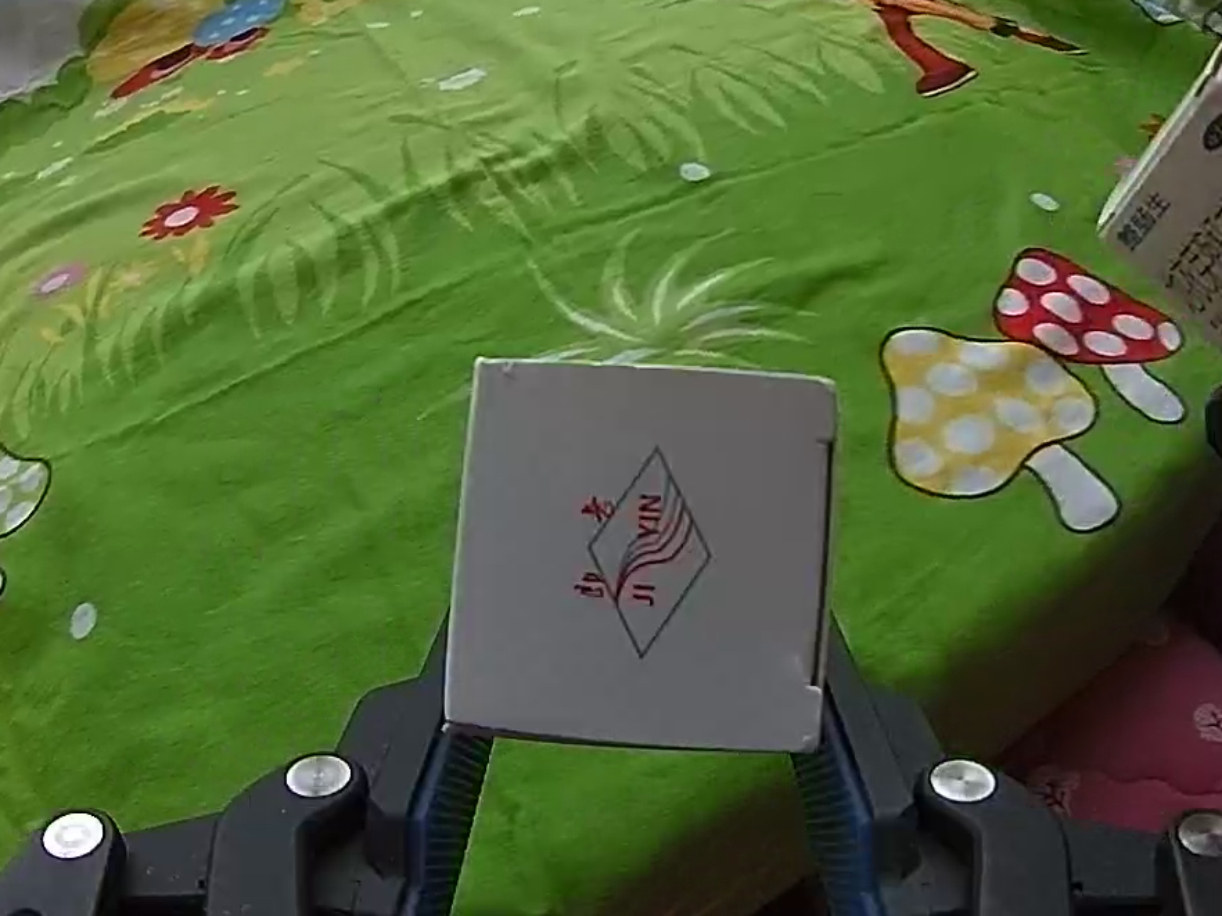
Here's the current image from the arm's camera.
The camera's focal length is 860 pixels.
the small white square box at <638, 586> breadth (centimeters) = 3.8
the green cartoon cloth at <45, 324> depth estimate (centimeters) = 25.2
